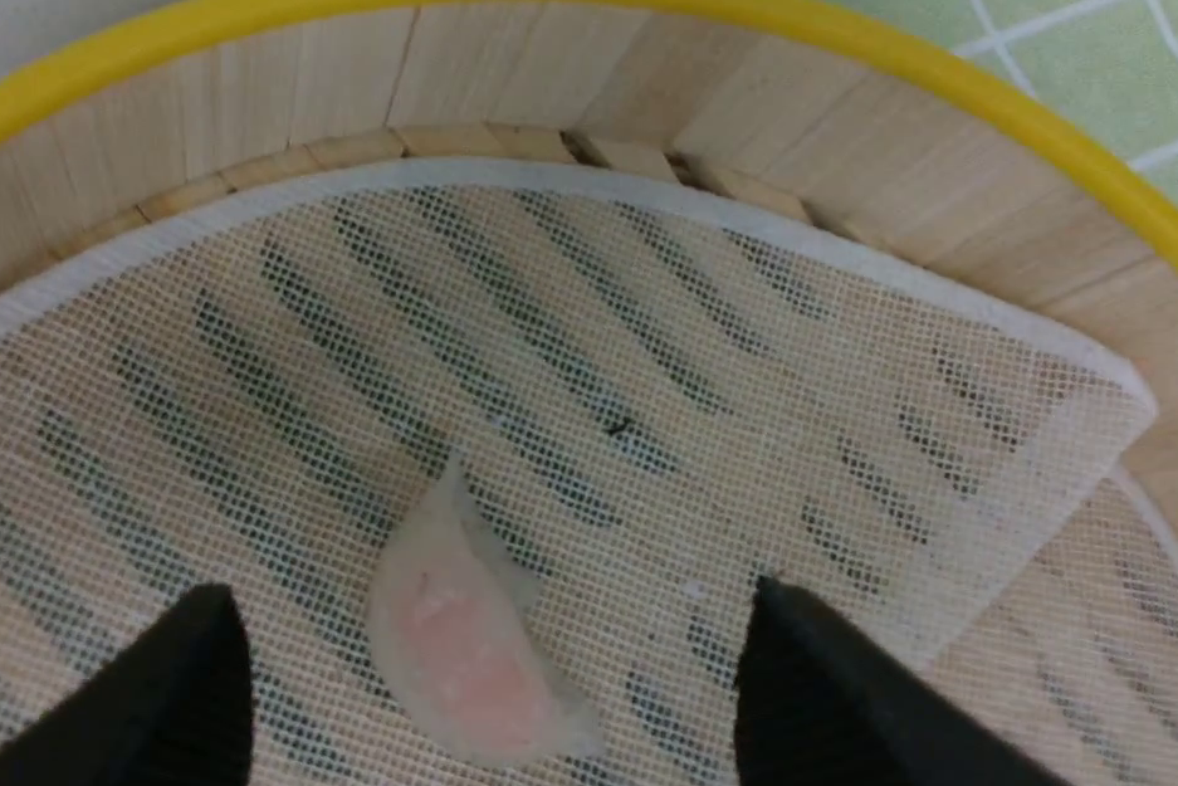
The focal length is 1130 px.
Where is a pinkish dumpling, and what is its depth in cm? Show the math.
Location: (485, 696)
Endpoints: (408, 516), (519, 765)
Size in the image = √((519 - 408)² + (765 - 516)²) = 273 px
Actual size ≈ 3.8 cm
Distance from the camera = focal length · actual size / size in the image = 1130 · 3.8 / 273 = 15.7 cm
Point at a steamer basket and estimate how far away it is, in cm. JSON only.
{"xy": [675, 76], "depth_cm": 17.0}
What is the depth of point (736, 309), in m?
0.186
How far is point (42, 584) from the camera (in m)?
0.151
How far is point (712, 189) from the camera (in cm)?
19.0
